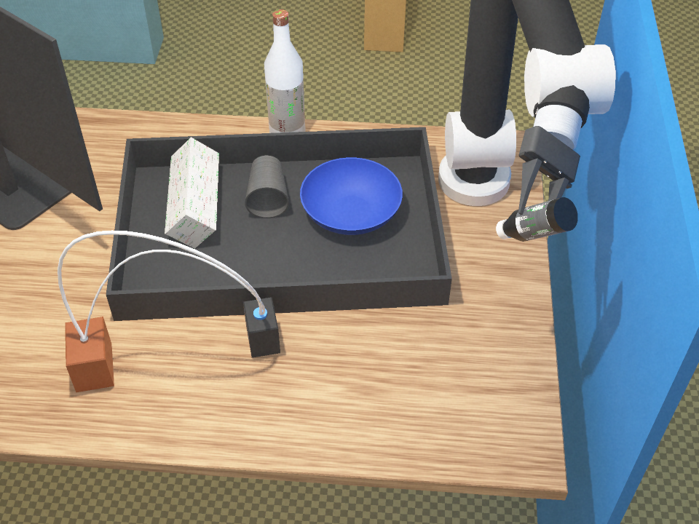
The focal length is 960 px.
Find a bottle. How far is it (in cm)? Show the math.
Location: (284, 80)
Edge pixels: (265, 71), (302, 70)
Apparent span = sqrt((302 - 265)**2 + (71 - 70)**2) = 37 px
Real span ~ 7.3 cm
Depth = focal length * real span / apparent span = 960 * 7.3 / 37 = 189.4 cm
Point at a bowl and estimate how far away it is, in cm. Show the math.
Location: (351, 196)
Edge pixels: (300, 196), (402, 196)
Apparent span = 402 - 300 = 102 px
Real span ~ 19.7 cm
Depth = focal length * real span / apparent span = 960 * 19.7 / 102 = 185.4 cm
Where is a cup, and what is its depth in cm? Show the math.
Location: (266, 199)
Edge pixels: (266, 156), (266, 217)
Apparent span = 217 - 156 = 61 px
Real span ~ 12.1 cm
Depth = focal length * real span / apparent span = 960 * 12.1 / 61 = 190.4 cm
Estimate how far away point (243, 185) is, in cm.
192.7
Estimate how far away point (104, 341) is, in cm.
157.8
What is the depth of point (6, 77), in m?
1.619
